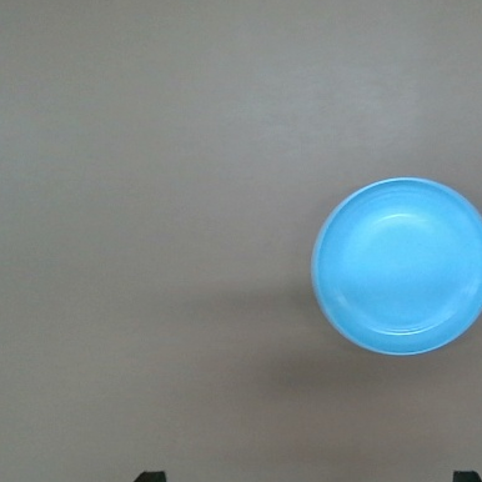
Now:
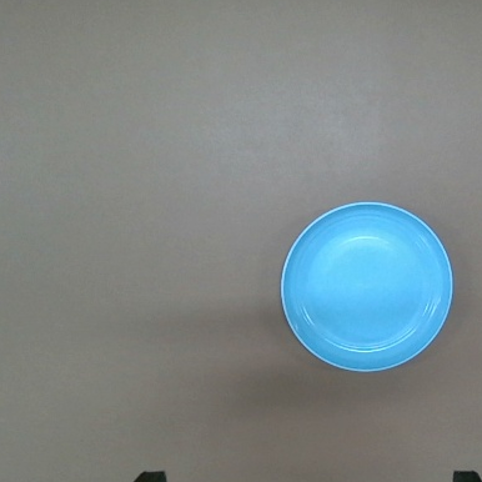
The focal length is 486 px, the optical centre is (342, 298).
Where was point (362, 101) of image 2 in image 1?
[398, 70]
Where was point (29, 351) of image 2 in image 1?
[64, 333]
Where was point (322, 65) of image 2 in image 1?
[355, 32]
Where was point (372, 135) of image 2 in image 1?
[408, 106]
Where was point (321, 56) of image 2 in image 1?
[354, 22]
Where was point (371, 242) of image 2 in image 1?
[407, 220]
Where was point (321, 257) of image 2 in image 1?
[354, 236]
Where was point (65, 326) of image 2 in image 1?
[98, 308]
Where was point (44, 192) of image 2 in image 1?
[74, 173]
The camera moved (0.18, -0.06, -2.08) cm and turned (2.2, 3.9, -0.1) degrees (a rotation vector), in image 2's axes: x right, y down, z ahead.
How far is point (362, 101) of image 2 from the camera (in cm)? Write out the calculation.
Match in image 1: (398, 70)
Lens distortion: small
Without the rotation = (398, 70) rotated by (-2.2, -3.9, 0.1) degrees = (364, 94)
Parallax in y = 94 - 101 = -7 px, too small to triangulate
Depth ≈ 54.0 cm
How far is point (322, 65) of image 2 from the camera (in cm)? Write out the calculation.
Match in image 1: (355, 32)
Lens distortion: small
Without the rotation = (355, 32) rotated by (-2.2, -3.9, 0.1) degrees = (322, 56)
Parallax in y = 56 - 65 = -9 px, too small to triangulate
Depth ≈ 53.1 cm
